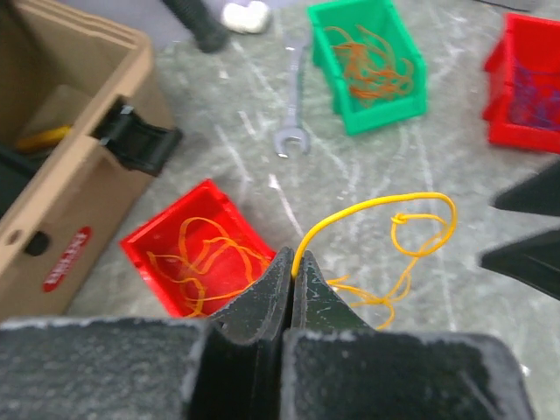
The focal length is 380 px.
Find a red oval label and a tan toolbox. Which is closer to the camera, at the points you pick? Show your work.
Red oval label: pixel (72, 253), depth ~ 40.7 cm
Tan toolbox: pixel (72, 73), depth ~ 47.4 cm
Compare the depths: 40.7 < 47.4
Closer: red oval label
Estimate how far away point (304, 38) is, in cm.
59.2
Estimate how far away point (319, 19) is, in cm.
52.1
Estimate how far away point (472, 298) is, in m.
0.471
